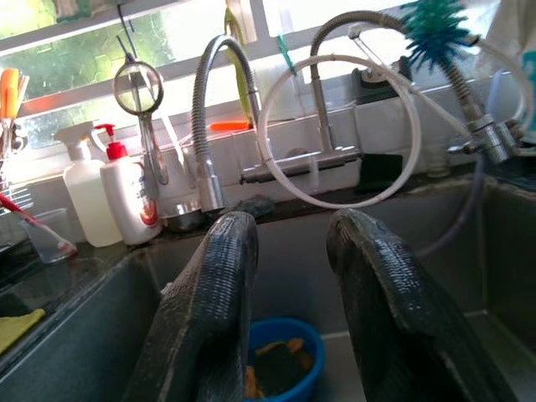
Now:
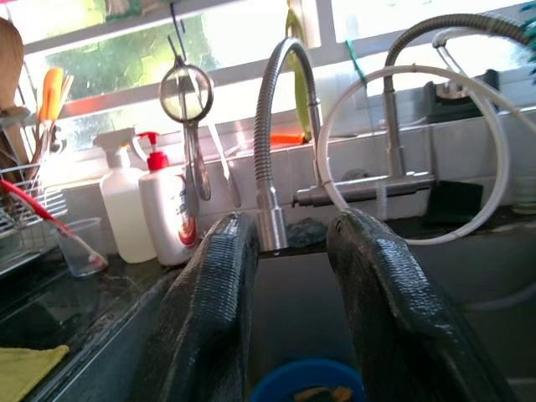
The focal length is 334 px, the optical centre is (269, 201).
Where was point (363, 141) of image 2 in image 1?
[300, 123]
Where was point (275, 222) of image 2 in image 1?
[211, 187]
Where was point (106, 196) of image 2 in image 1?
[70, 186]
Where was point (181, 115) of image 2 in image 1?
[135, 108]
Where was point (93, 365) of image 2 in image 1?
[67, 324]
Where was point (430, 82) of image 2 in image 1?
[356, 69]
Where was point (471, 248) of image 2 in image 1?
[393, 208]
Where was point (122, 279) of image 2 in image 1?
[91, 259]
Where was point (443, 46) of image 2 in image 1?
[358, 37]
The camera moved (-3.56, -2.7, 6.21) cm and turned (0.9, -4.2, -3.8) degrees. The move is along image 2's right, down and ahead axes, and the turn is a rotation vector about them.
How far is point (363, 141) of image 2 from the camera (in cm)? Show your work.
Same point in image 1: (300, 123)
Lens distortion: small
Without the rotation = (300, 123) rotated by (-0.9, 4.2, 3.8) degrees = (330, 131)
Shift in x = 330 - 363 = -33 px
Pixels from centre = 330 - 269 = 61 px
Depth = (focal length · move right - pixels from centre · move ahead) / shift = (334 · (-3.56) - 61 · 6.21) / (-33) = (-1189.04 - 378.81) / (-33) = -1567.85 / (-33) = 47.5 cm
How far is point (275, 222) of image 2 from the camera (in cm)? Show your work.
Same point in image 1: (211, 187)
Lens distortion: small
Without the rotation = (211, 187) rotated by (-0.9, 4.2, 3.8) degrees = (237, 189)
Shift in x = 237 - 275 = -38 px
Pixels from centre = 237 - 269 = -32 px
Depth = (focal length · move right - pixels from centre · move ahead) / shift = (334 · (-3.56) - (-32) · 6.21) / (-38) = (-1189.04 - (-198.72)) / (-38) = -990.32 / (-38) = 26.1 cm
